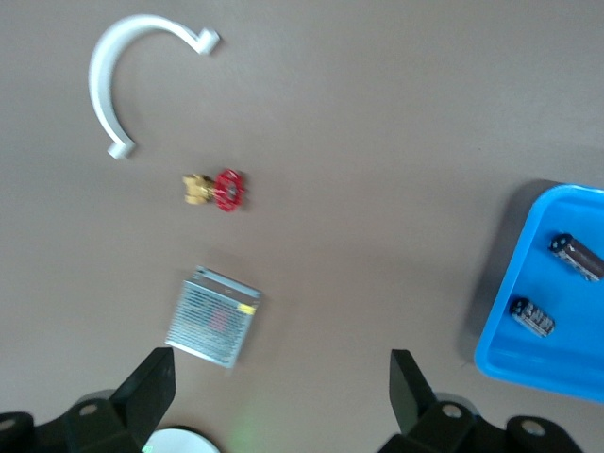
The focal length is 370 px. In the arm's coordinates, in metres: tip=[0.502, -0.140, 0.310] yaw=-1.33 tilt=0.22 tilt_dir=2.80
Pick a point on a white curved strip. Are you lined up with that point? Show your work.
White curved strip: pixel (126, 30)
Going straight down, the gripper lands at: (326, 212)
Offset right in the picture ≈ -0.230 m
Offset up in the picture ≈ 0.219 m
Picture right, in the arm's axes = (cos(yaw), sin(yaw)) = (cos(-1.33), sin(-1.33)) = (0.238, -0.971)
Picture up, in the arm's axes = (-sin(yaw), cos(yaw)) = (0.971, 0.238)
Move = offset right × picture right + offset up × picture up = -0.230 × (0.238, -0.971) + 0.219 × (0.971, 0.238) = (0.158, 0.275) m
Target = tip + move = (0.502, -0.140) + (0.158, 0.275) = (0.660, 0.135) m
Distance to move = √(0.158² + 0.275²) = 0.317 m
Lined up (within 0.02 m)? 0.317 ≥ 0.02, so no
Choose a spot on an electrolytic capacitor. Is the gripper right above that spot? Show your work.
Electrolytic capacitor: pixel (525, 311)
Going straight down, the gripper lands at: (326, 212)
Offset right in the picture ≈ 0.245 m
Offset up in the picture ≈ -0.116 m
Picture right, in the arm's axes = (cos(yaw), sin(yaw)) = (cos(-1.33), sin(-1.33)) = (0.238, -0.971)
Picture up, in the arm's axes = (-sin(yaw), cos(yaw)) = (0.971, 0.238)
Move = offset right × picture right + offset up × picture up = 0.245 × (0.238, -0.971) + (-0.116) × (0.971, 0.238) = (-0.054, -0.266) m
Target = tip + move = (0.502, -0.140) + (-0.054, -0.266) = (0.448, -0.406) m
Distance to move = √((-0.054)² + (-0.266)²) = 0.271 m
Lined up (within 0.02 m)? 0.271 ≥ 0.02, so no
